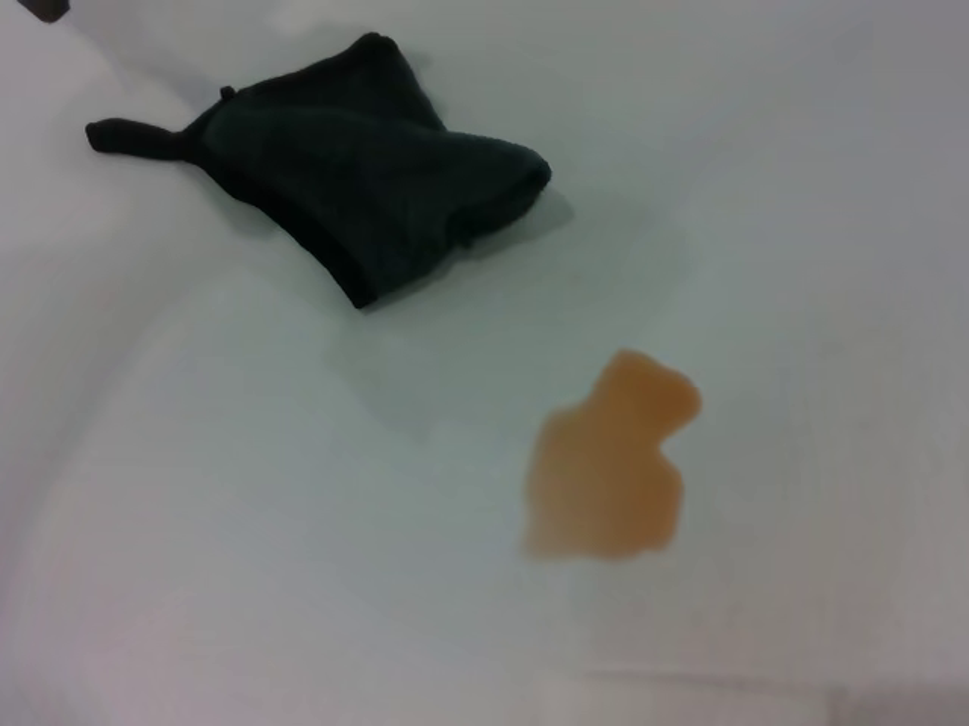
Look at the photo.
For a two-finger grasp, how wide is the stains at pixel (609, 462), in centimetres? Probably around 4.6 centimetres.
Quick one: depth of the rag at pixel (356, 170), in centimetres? Looks like 32.1 centimetres.
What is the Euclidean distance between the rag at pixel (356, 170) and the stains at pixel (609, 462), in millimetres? Roughly 134 millimetres in a straight line.
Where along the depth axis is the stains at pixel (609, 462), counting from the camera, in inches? The stains at pixel (609, 462) sits about 11.3 inches away.
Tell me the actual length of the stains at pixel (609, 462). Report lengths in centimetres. Best guess, 7.0 centimetres.
